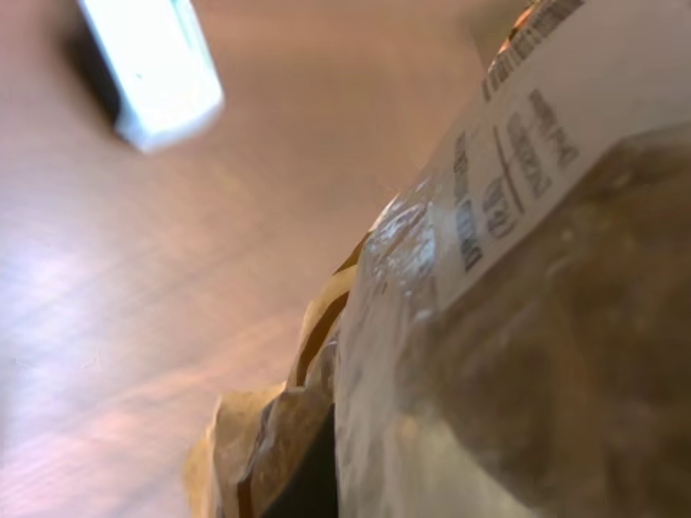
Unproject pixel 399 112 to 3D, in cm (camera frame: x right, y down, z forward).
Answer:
(8.5, -22.9, 72.9)

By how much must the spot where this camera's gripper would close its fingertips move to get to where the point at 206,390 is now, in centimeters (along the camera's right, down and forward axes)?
(-13.1, 8.6, 33.7)

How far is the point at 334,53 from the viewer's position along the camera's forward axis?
65.1 centimetres

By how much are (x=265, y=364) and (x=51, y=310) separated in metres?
0.194

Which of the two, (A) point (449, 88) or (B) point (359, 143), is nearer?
(B) point (359, 143)

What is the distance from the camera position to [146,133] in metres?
0.437

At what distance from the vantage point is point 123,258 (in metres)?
0.407

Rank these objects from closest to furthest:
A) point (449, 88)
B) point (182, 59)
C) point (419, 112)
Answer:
1. point (182, 59)
2. point (419, 112)
3. point (449, 88)

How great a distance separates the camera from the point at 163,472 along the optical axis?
1.290 feet

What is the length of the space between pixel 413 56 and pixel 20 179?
2.059 feet

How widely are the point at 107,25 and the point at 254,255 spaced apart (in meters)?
0.235

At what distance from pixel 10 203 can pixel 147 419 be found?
0.644 feet

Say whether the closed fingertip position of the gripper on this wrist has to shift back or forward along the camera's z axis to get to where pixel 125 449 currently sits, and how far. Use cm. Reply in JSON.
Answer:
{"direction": "forward", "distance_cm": 28.3}

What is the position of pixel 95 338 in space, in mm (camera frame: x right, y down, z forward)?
(-197, 63, 380)

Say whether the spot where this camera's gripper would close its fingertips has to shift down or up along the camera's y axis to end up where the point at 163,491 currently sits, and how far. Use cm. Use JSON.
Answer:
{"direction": "down", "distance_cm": 15.7}

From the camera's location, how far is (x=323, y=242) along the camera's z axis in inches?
22.31

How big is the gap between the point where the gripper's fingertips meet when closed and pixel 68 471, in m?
0.350

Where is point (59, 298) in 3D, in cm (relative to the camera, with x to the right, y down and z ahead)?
(-21.8, 3.0, 37.0)

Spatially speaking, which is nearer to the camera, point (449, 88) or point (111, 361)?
point (111, 361)

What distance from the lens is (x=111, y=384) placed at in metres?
0.381

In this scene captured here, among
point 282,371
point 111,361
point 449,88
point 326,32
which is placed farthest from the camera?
point 449,88

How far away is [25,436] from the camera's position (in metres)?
0.338

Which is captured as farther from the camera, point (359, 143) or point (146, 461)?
point (359, 143)

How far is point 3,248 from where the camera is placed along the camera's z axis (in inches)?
13.89

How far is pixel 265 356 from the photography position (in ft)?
1.578

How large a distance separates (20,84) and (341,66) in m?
0.395

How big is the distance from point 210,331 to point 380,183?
1.082 feet
